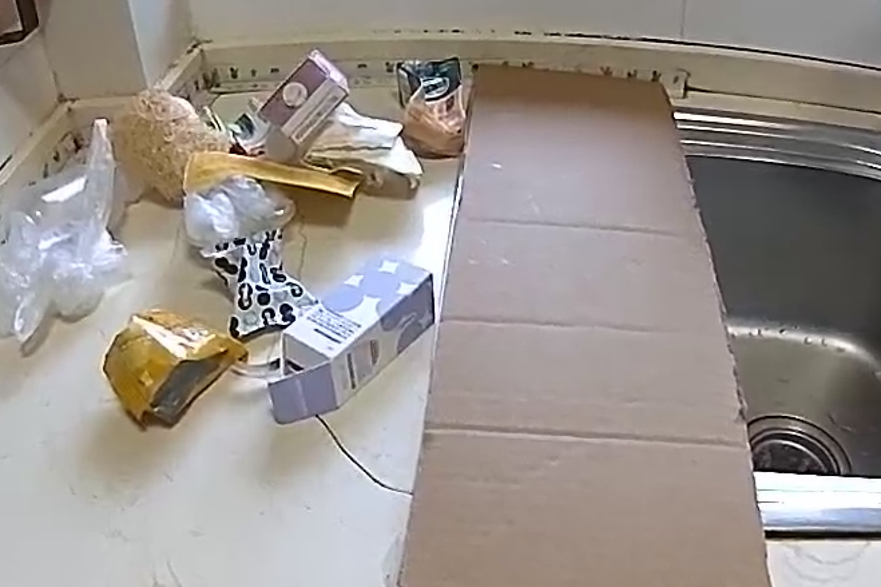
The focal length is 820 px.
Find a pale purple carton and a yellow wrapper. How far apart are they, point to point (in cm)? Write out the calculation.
Pale purple carton: at (353, 334), depth ≈ 40.2 cm
Yellow wrapper: at (165, 367), depth ≈ 39.0 cm
Offset in the image plane ≈ 9.4 cm
Depth offset = 40.2 - 39.0 = 1.2 cm
Total distance = √(offset in the image plane² + depth offset²) = √(9.4² + 1.2²) = 9.5 cm
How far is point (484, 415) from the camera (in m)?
0.398
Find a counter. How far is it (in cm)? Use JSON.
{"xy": [150, 534], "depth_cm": 36.8}
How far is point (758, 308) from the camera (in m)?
0.691
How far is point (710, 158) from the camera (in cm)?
60.1
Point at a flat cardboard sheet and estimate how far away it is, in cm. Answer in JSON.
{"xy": [584, 360], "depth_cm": 41.8}
